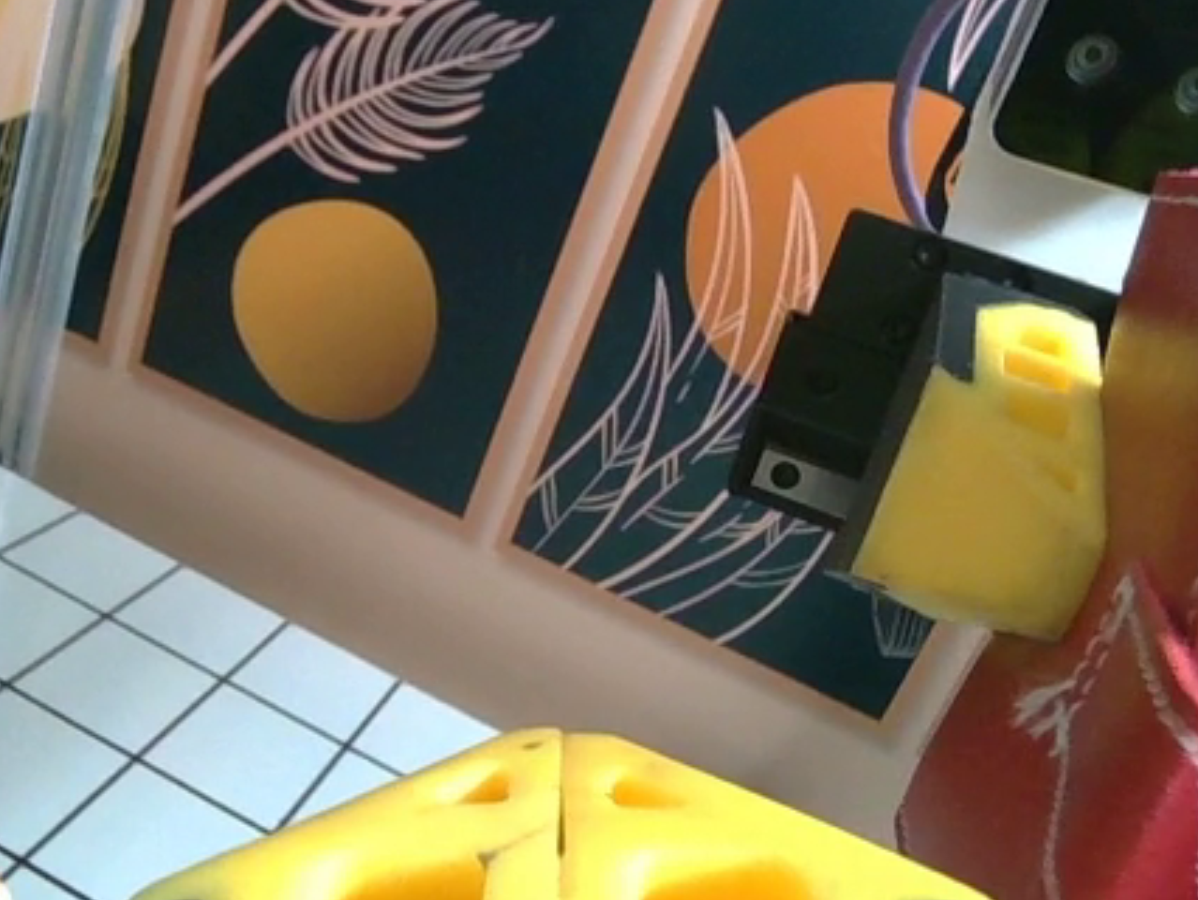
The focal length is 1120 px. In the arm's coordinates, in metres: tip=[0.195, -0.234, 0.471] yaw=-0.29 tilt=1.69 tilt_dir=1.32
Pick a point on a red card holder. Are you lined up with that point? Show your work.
Red card holder: at (1070, 791)
Spot straight below the gripper: below the picture
Gap right in the picture ≈ 0.058 m
Gap up in the picture ≈ 0.020 m
Picture right, in the arm's axes = (cos(yaw), sin(yaw)) = (cos(-0.29), sin(-0.29)) = (0.958, -0.286)
Picture up, in the arm's axes = (-sin(yaw), cos(yaw)) = (0.286, 0.958)
Move = gap right * picture right + gap up * picture up = 0.058 * (0.958, -0.286) + 0.020 * (0.286, 0.958) = (0.061, 0.003) m
Goal = tip + move = (0.195, -0.234) + (0.061, 0.003) = (0.256, -0.231) m
Distance to move = sqrt(0.061^2 + 0.003^2) = 0.061 m
Lined up (within 0.02 m)? 0.061 >= 0.02, so no
